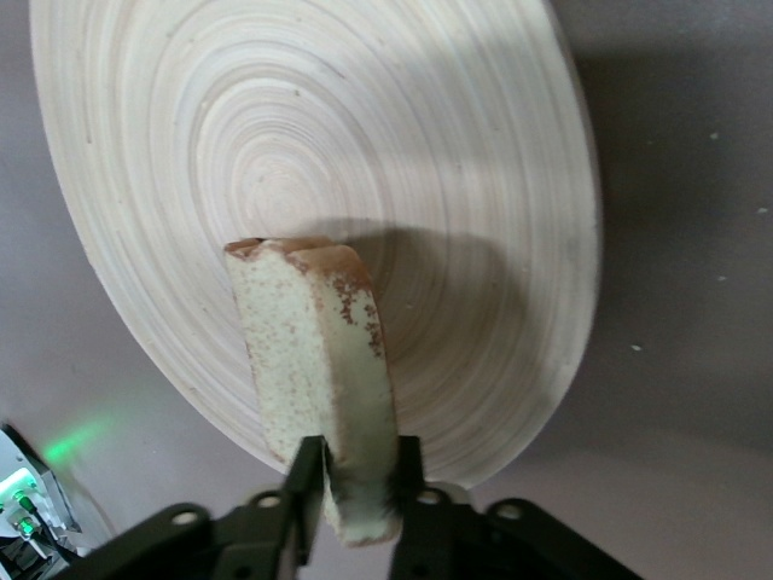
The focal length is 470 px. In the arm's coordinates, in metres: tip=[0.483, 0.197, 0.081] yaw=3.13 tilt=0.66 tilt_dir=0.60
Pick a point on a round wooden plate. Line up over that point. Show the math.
Round wooden plate: at (408, 129)
Spot straight below the gripper: (429, 380)
Error right in the picture ≈ -0.016 m
Error up in the picture ≈ 0.102 m
Picture right, in the arm's axes = (cos(yaw), sin(yaw)) = (cos(3.13), sin(3.13)) = (-1.000, 0.012)
Picture up, in the arm's axes = (-sin(yaw), cos(yaw)) = (-0.012, -1.000)
Move = error right · picture right + error up · picture up = -0.016 · (-1.000, 0.012) + 0.102 · (-0.012, -1.000) = (0.015, -0.102) m
Goal = tip + move = (0.483, 0.197) + (0.015, -0.102) = (0.498, 0.095) m
Length of the move = √(0.015² + (-0.102)²) = 0.103 m
Lined up to begin with (within 0.02 m)? 0.103 ≥ 0.02, so no
